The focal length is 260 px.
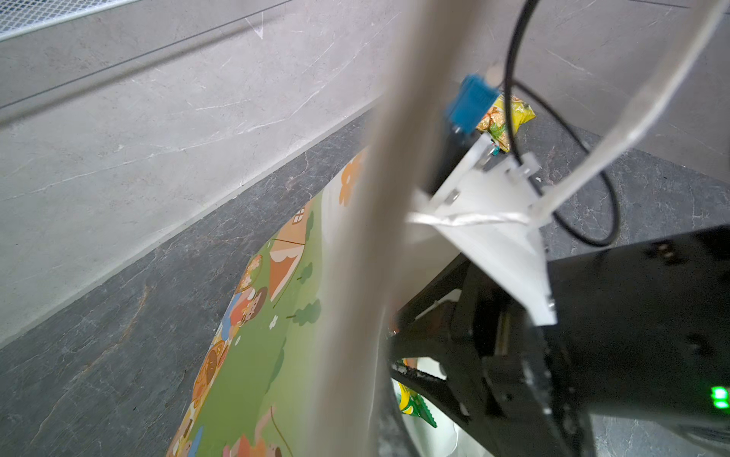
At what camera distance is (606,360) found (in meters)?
0.09

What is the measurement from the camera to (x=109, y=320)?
361 mm

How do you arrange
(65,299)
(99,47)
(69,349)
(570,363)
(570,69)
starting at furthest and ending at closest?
(570,69), (65,299), (69,349), (99,47), (570,363)

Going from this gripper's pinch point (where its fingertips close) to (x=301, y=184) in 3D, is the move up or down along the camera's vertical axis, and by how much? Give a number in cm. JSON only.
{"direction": "up", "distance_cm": 10.8}

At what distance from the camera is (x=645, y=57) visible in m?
0.45

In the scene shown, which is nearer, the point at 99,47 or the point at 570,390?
the point at 570,390

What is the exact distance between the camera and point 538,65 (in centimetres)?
56.4

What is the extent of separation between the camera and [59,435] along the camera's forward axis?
289 mm

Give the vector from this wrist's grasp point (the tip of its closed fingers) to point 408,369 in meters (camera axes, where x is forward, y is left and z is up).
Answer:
(0.056, -0.027, -0.033)

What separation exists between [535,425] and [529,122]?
60.3cm

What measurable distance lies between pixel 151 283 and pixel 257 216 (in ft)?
0.58

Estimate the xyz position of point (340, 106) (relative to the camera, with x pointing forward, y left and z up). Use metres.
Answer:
(0.595, 0.057, 0.241)

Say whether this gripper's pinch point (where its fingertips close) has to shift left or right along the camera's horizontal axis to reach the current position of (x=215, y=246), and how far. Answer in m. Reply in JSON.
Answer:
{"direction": "left", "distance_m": 0.246}

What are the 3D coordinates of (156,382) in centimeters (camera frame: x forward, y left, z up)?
(31.2, 25.5, -18.9)

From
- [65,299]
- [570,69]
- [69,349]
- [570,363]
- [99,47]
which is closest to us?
[570,363]

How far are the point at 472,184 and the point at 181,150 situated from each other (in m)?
0.47

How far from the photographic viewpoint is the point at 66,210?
35.2 cm

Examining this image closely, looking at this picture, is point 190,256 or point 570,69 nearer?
point 190,256

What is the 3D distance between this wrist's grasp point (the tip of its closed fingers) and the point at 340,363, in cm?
1.0

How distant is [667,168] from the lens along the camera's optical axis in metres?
0.44

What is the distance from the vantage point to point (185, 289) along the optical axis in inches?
14.96

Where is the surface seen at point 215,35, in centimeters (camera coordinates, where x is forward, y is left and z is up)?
(37.1, 21.8, 24.6)

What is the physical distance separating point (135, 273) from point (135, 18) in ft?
1.08

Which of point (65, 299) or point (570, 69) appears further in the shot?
point (570, 69)

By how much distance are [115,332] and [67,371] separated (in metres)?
0.06

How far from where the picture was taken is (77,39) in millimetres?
286

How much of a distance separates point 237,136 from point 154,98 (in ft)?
0.41
